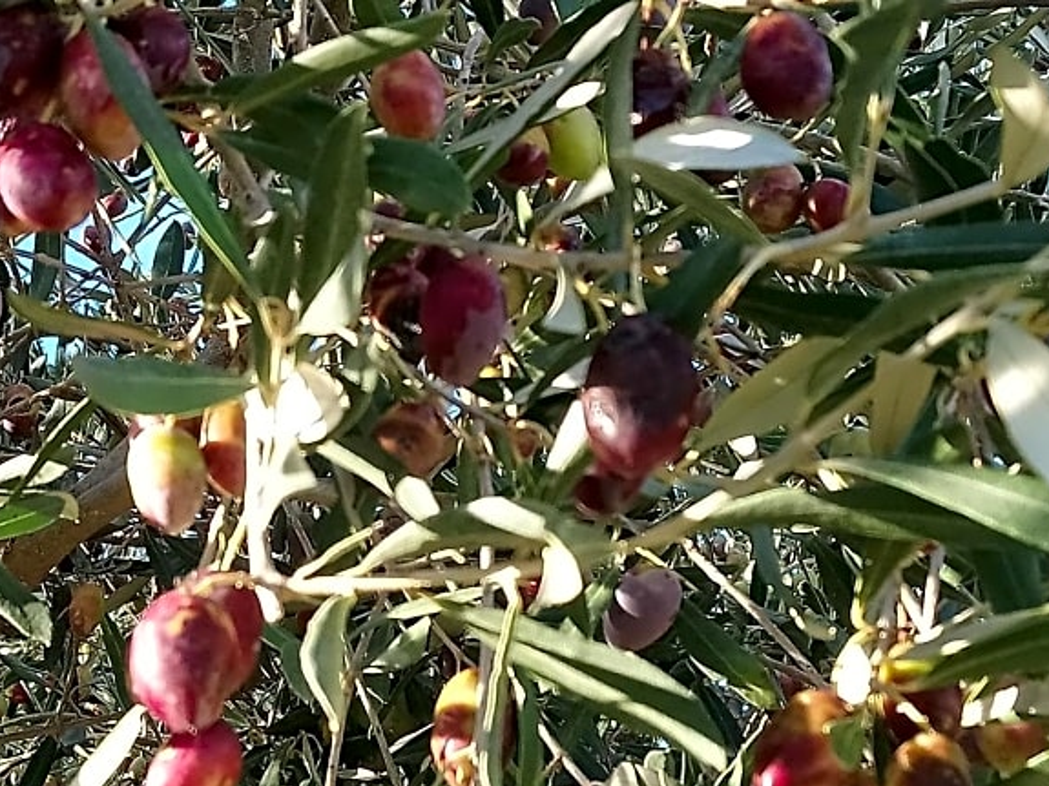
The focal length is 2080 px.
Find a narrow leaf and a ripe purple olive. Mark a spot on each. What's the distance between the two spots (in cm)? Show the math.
Narrow leaf: at (608, 684), depth ≈ 36.1 cm
Ripe purple olive: at (639, 396), depth ≈ 30.5 cm
Offset in the image plane ≈ 4.8 cm
Depth offset = 36.1 - 30.5 = 5.6 cm
Distance = √(offset in the image plane² + depth offset²) = √(4.8² + 5.6²) = 7.4 cm
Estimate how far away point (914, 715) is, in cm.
34.9
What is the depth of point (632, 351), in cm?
30.7
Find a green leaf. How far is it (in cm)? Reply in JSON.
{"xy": [997, 506], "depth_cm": 29.0}
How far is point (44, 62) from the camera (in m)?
0.347
